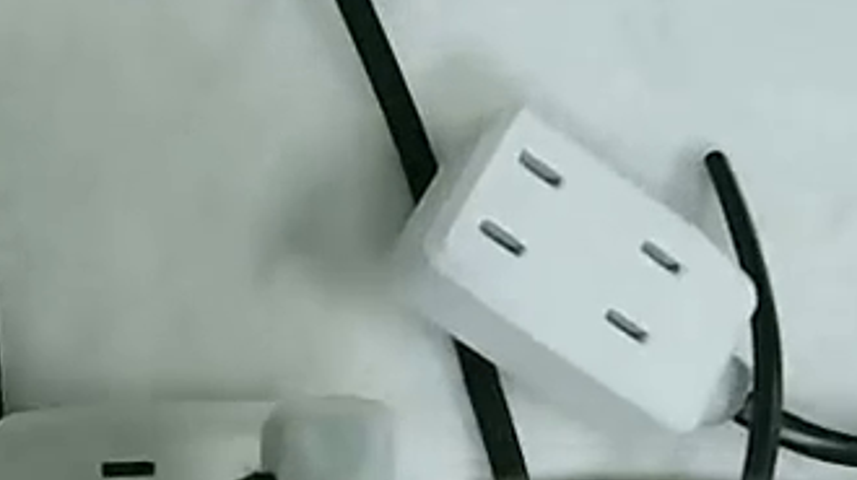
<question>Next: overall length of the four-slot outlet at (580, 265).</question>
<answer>2.4in</answer>
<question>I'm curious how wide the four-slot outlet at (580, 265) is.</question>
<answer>1.3in</answer>
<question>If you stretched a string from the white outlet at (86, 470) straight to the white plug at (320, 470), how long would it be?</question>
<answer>2.3in</answer>
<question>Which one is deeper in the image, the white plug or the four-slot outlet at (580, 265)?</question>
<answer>the four-slot outlet</answer>
